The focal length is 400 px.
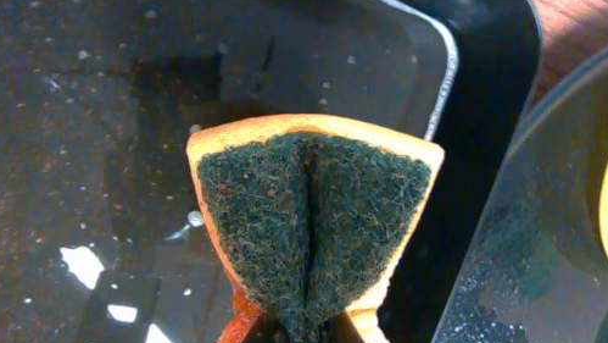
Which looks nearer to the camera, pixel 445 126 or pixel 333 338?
pixel 333 338

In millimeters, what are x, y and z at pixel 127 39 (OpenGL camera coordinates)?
(-59, 44, -133)

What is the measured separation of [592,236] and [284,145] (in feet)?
0.73

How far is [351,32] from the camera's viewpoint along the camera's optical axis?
0.509 feet

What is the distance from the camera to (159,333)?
0.16 metres

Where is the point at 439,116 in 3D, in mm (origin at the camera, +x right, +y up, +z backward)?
(59, 24, -173)

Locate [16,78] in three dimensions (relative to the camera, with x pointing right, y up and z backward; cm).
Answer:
(-9.2, 3.0, -12.5)

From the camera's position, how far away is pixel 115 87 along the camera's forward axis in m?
0.14

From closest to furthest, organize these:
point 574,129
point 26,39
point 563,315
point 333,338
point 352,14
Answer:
point 333,338 → point 26,39 → point 352,14 → point 574,129 → point 563,315

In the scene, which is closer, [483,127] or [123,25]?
[123,25]

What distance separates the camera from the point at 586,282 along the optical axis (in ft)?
0.75

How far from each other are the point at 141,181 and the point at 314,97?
72mm

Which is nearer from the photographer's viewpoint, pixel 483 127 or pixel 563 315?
pixel 483 127

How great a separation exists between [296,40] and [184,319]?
119mm

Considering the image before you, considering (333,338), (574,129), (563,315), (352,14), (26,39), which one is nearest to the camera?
(333,338)

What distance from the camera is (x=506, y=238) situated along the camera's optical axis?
0.20m

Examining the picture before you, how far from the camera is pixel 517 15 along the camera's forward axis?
0.443 ft

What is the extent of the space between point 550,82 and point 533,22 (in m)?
0.07

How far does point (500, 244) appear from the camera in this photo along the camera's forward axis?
0.664 feet

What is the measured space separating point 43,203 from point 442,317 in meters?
0.15

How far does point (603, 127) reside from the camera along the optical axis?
0.21 m

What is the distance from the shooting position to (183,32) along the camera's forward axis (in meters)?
0.14

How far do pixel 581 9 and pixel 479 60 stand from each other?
0.08 meters
